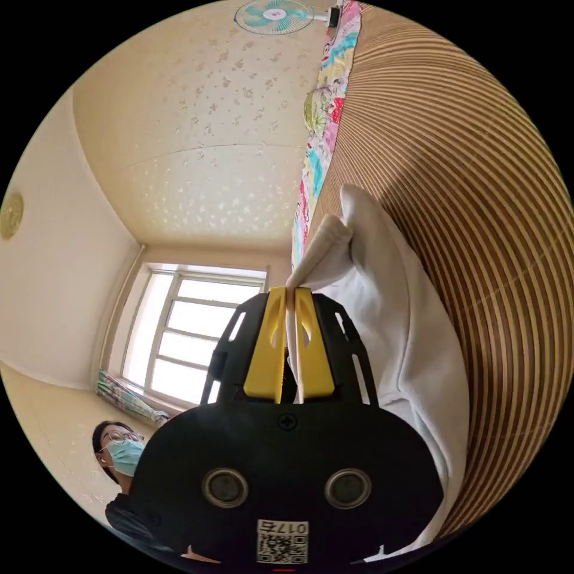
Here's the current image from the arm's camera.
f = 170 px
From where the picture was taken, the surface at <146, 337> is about 2.01 meters away.
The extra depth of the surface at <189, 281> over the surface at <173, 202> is 0.85 meters.
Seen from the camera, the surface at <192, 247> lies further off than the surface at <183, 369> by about 0.49 meters.
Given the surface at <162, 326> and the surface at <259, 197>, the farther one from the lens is the surface at <162, 326>.
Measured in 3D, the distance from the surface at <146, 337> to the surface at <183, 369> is 0.87 meters.
